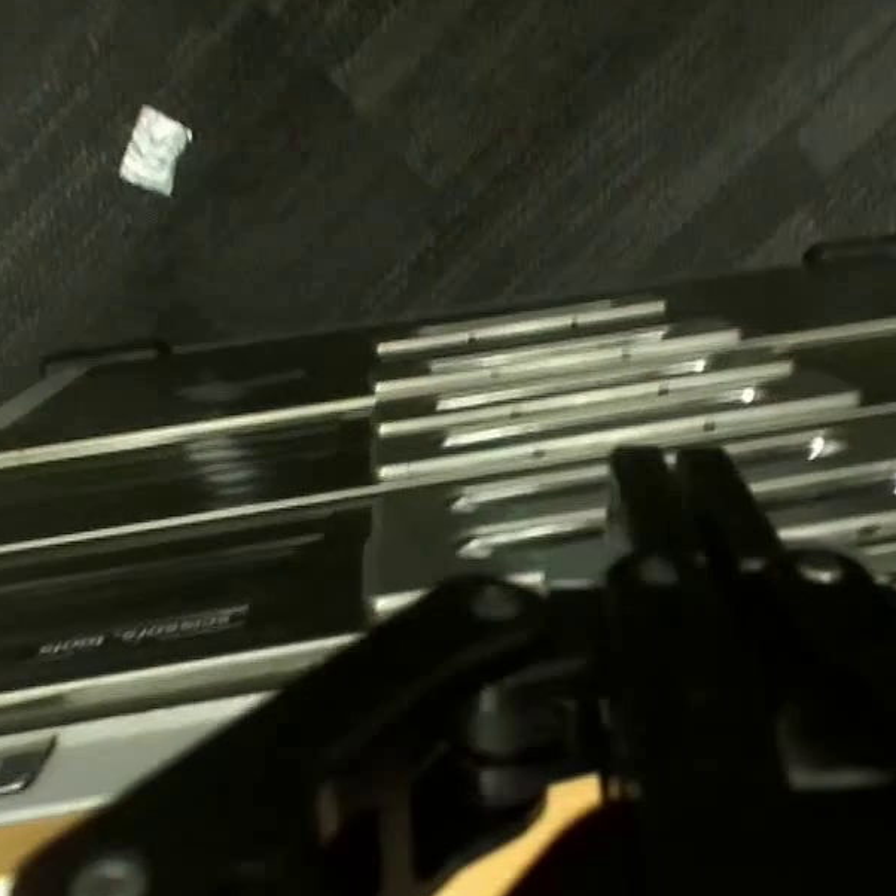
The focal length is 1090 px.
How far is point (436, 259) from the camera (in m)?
1.035
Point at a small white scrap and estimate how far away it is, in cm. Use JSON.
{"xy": [155, 151], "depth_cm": 97.5}
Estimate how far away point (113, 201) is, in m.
0.984
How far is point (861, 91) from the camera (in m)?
1.036
